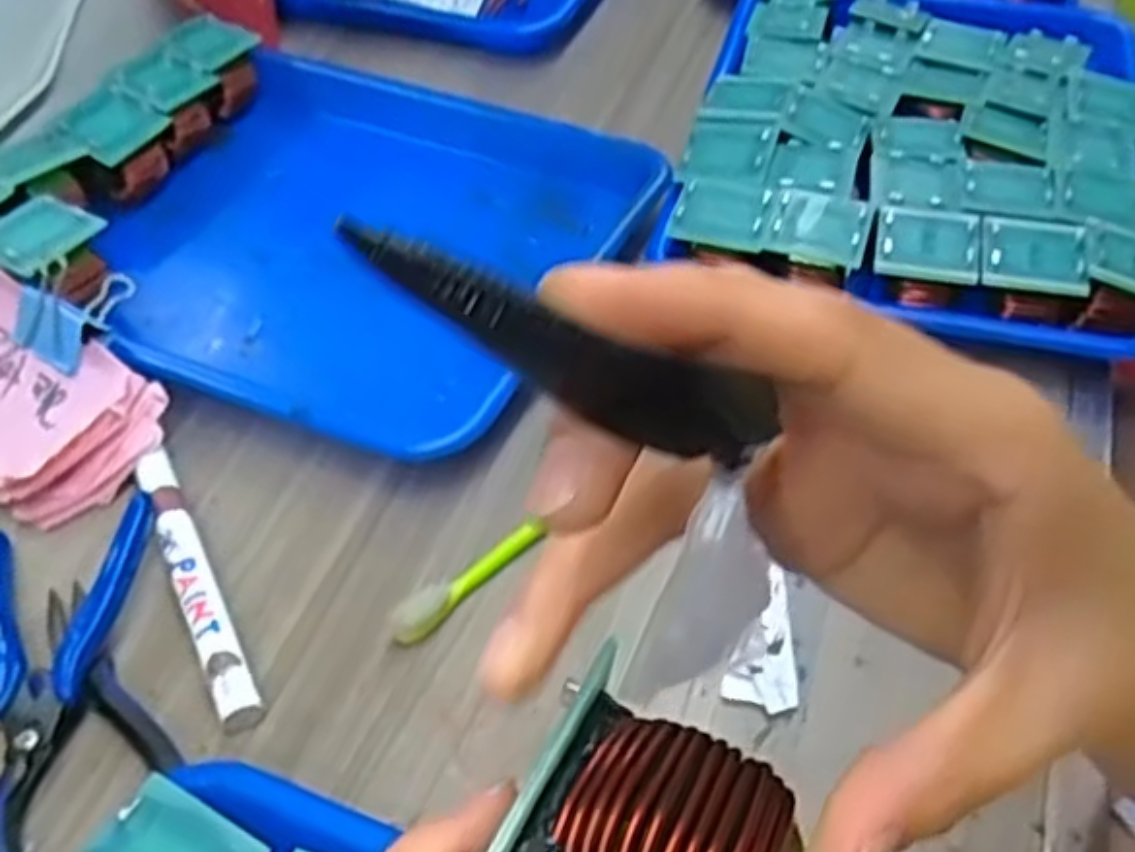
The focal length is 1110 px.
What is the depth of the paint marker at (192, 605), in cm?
42.6
